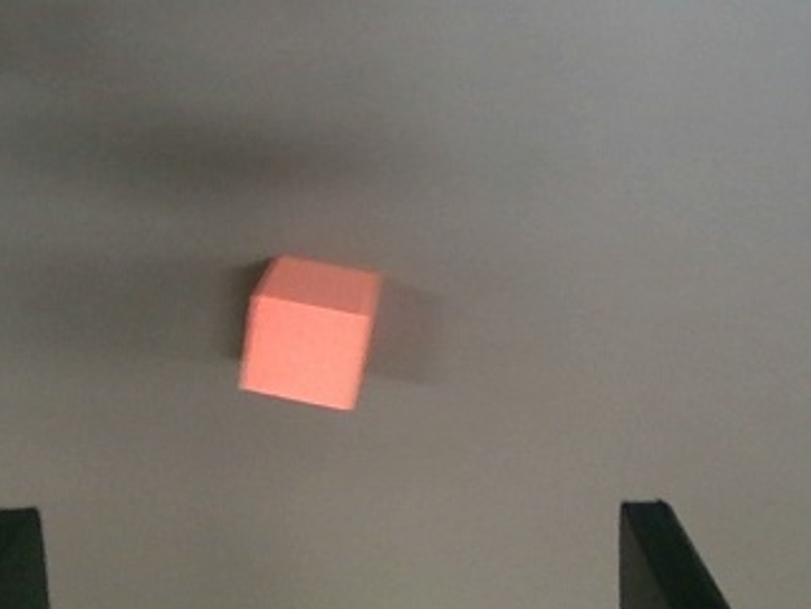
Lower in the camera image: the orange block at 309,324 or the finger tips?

the finger tips

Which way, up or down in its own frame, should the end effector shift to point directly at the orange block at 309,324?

down

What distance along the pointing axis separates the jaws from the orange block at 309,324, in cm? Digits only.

36.6

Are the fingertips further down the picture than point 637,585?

no

